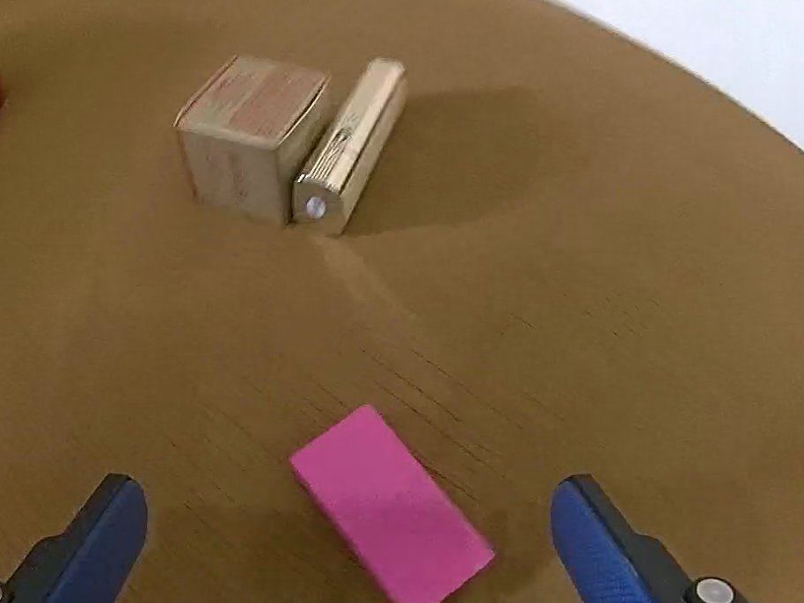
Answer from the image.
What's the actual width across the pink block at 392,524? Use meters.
about 0.031 meters
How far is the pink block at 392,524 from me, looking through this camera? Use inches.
about 5.8 inches
